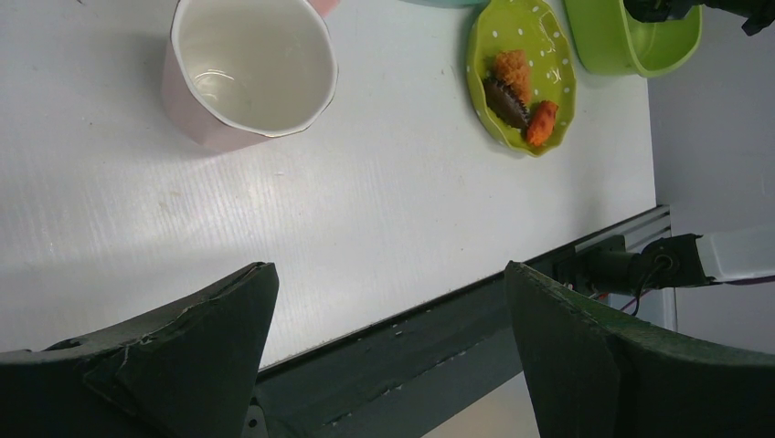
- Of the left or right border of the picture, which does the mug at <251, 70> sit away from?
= right
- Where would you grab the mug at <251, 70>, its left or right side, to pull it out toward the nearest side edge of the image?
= left
